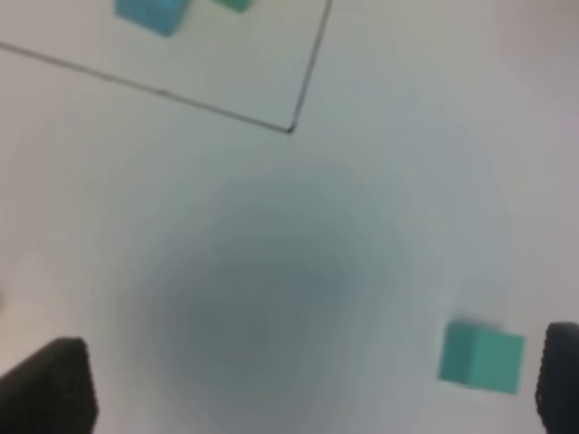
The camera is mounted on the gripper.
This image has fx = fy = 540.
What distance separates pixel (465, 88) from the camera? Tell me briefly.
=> I'd estimate 42.7 centimeters.
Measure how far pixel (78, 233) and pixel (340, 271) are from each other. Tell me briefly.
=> 17.2 centimeters or so.
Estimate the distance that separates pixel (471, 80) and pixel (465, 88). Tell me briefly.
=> They're about 0.9 centimeters apart.
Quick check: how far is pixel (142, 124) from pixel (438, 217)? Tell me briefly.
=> 21.9 centimeters
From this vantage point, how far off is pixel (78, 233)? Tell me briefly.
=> I'd say 33.9 centimeters.
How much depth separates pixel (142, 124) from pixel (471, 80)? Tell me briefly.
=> Just about 7.3 centimeters.
